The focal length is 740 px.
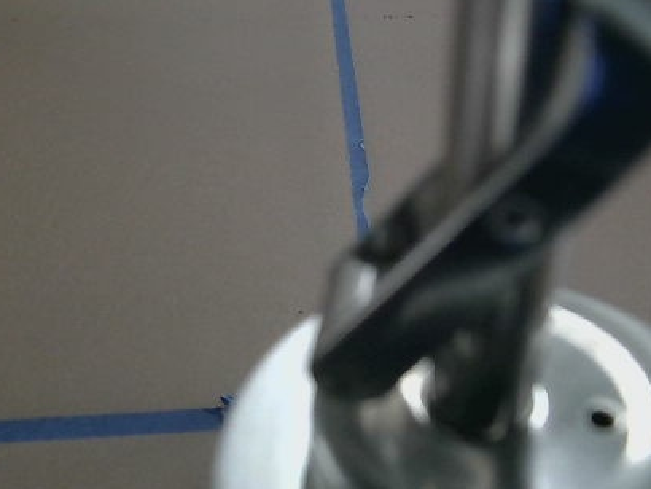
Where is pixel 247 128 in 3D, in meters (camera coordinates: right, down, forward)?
(-0.043, -0.064, 0.417)

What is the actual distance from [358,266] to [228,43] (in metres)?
0.392

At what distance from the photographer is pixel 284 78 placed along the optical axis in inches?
17.98

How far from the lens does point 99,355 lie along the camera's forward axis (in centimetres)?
29.8

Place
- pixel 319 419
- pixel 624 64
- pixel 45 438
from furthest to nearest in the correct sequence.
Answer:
1. pixel 45 438
2. pixel 319 419
3. pixel 624 64

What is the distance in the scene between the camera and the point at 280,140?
16.09 inches

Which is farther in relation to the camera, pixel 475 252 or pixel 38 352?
pixel 38 352

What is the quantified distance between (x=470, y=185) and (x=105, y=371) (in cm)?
22.5

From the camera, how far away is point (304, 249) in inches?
13.58

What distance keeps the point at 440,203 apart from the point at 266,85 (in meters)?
0.359

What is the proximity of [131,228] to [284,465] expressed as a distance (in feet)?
0.776

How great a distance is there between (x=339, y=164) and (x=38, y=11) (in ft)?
0.855

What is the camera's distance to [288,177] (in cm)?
38.5

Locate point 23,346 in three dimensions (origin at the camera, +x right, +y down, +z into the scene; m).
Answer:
(-0.122, 0.041, 0.302)

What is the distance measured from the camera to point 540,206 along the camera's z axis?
0.320 feet

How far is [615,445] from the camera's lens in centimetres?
12.5

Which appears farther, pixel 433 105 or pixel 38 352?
pixel 433 105

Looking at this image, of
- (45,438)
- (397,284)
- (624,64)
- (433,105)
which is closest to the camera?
(624,64)

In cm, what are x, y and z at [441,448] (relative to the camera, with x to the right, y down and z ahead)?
(2.0, 3.5, 12.5)

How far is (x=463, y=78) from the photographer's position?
0.335 feet

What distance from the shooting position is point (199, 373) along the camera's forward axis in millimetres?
291

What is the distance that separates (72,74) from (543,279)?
0.410 metres

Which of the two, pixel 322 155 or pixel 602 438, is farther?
pixel 322 155
